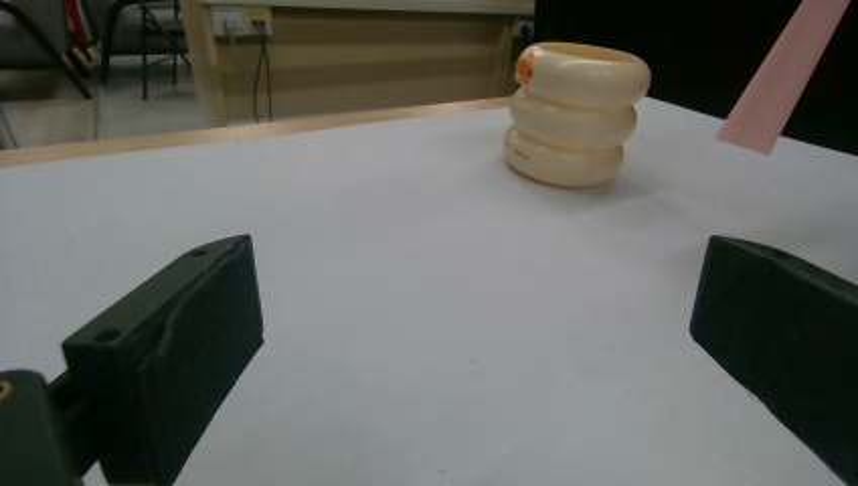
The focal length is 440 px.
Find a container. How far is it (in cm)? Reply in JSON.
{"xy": [575, 114], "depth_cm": 32.8}
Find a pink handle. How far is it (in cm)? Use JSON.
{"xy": [786, 77], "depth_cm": 24.7}
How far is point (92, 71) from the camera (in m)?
3.184
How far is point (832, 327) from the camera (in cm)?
6.7
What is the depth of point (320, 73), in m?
1.539
